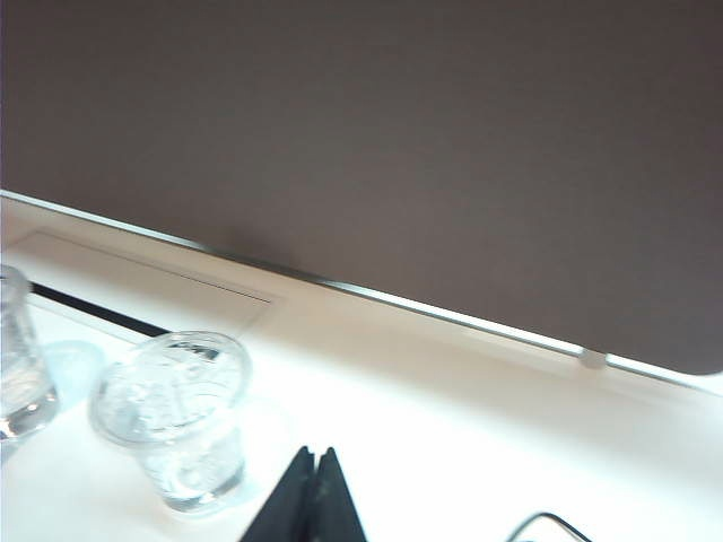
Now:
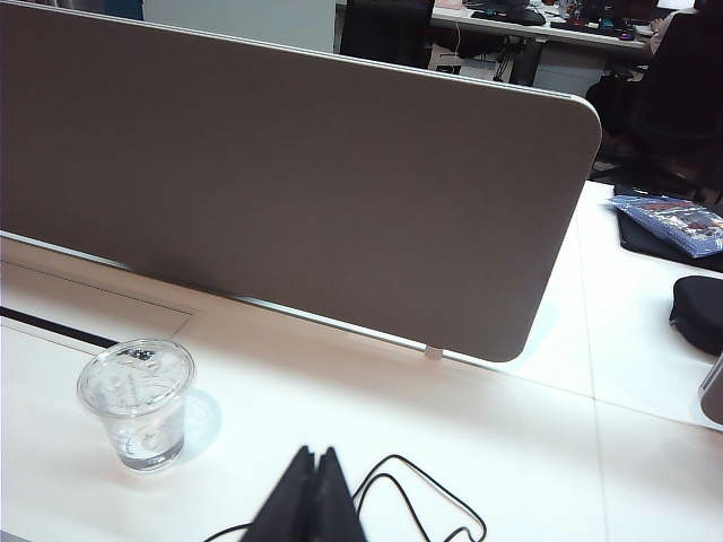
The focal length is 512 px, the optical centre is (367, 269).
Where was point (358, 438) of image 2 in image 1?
[489, 483]
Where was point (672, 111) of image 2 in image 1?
out of view
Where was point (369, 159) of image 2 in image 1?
[505, 64]
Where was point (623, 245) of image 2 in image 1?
out of view
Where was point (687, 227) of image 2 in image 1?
out of view
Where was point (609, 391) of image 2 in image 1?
out of view
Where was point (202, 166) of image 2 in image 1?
[273, 106]
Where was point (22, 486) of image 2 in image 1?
[40, 521]
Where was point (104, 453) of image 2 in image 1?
[146, 482]
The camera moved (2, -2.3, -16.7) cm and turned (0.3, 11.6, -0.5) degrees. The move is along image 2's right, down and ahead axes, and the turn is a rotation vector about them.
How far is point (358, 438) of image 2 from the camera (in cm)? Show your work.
Match in image 1: (489, 483)
Lens distortion: small
Without the rotation = (489, 483) rotated by (-0.3, -11.6, 0.5) degrees = (381, 481)
Parallax in y = 481 - 438 = 43 px
Pixels from centre = 481 - 269 = 212 px
Depth = (focal length * move down - pixels from centre * move ahead) / parallax = (512 * (-2.3) - 212 * (-16.7)) / 43 = (-1177.6 - (-3540.4)) / 43 = 2362.8 / 43 = 54.9 cm
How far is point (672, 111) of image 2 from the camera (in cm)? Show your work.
Match in image 1: out of view, so can't triangulate
Depth by eye ≈ 255.4 cm
